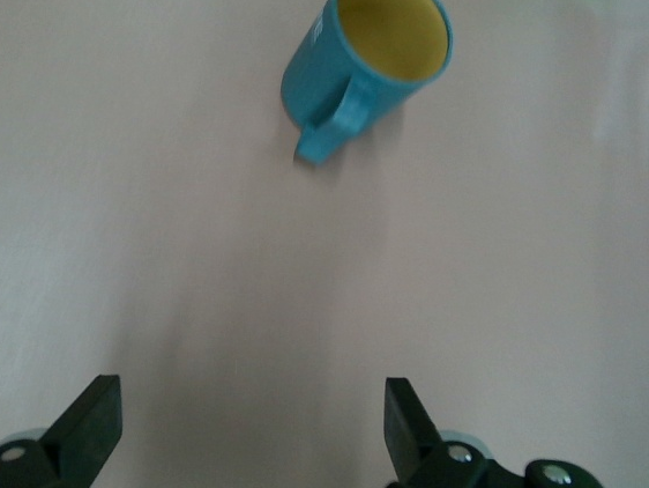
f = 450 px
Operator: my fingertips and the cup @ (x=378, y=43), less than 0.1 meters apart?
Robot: nope
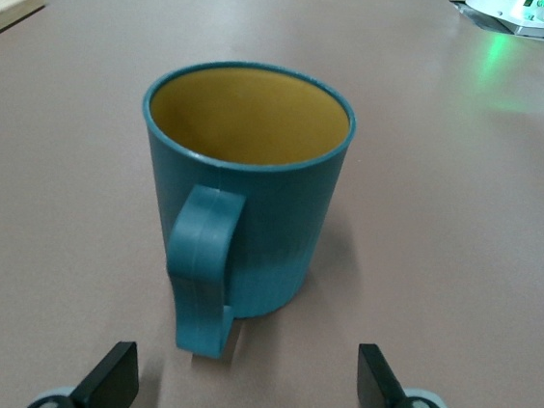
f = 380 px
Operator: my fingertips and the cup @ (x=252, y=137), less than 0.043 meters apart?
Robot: nope
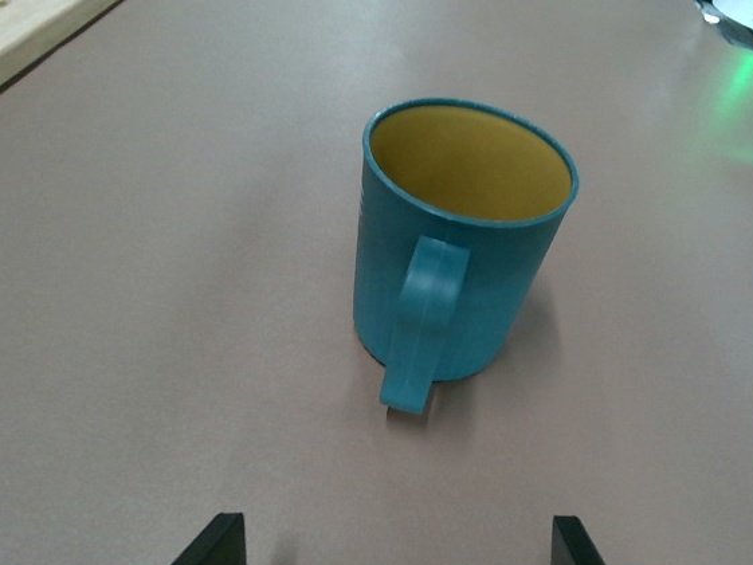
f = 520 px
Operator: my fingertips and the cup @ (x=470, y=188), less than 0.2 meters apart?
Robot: yep
